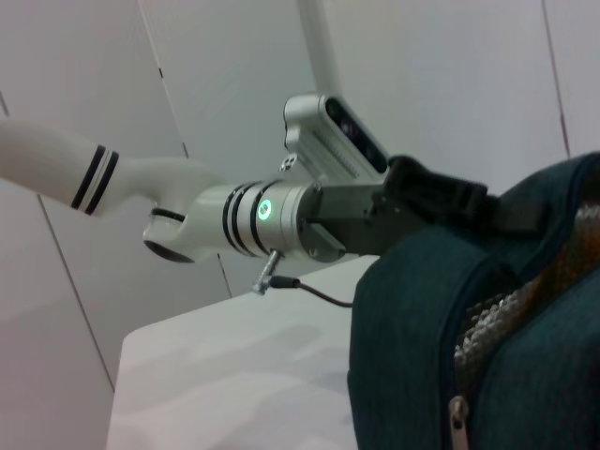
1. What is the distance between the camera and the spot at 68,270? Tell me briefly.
The depth is 153.3 cm.
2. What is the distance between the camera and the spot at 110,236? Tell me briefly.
The depth is 152.9 cm.
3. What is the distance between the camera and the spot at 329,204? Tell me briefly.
The depth is 35.7 cm.
